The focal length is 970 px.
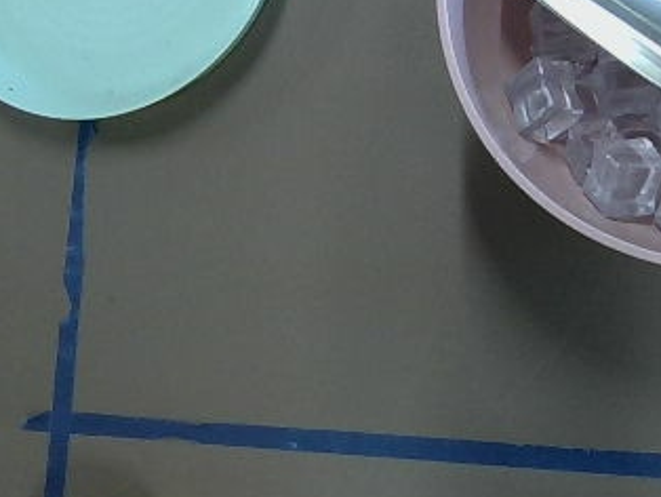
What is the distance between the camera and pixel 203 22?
0.462 m

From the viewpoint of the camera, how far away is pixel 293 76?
1.474 ft

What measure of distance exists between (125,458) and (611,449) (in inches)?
8.58

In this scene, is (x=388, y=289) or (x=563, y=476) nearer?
(x=563, y=476)

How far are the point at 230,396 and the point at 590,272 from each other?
0.556 ft

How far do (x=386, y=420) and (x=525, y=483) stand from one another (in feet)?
0.214

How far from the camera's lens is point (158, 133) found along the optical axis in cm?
46.9

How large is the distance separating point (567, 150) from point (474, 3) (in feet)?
0.215

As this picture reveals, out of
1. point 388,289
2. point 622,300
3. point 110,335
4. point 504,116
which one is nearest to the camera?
point 504,116

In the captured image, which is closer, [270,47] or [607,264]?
[607,264]

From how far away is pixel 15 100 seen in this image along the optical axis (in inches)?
18.74

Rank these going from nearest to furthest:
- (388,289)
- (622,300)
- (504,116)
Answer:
(504,116) < (622,300) < (388,289)

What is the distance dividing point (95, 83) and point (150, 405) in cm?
15.3

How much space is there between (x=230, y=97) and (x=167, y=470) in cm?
17.1

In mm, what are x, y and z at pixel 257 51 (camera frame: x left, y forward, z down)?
(33, 456, -91)

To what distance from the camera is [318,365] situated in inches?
17.18

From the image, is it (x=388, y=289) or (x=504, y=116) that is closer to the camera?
(x=504, y=116)

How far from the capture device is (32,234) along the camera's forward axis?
485 mm

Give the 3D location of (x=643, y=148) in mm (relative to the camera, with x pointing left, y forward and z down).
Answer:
(-116, 350, -37)

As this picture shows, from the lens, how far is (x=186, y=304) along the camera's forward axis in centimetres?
45.8

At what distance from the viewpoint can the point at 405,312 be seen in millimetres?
426

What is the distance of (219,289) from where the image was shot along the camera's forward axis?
0.454 meters

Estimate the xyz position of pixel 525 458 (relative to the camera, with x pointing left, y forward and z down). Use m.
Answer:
(-0.081, 0.405, 0.088)
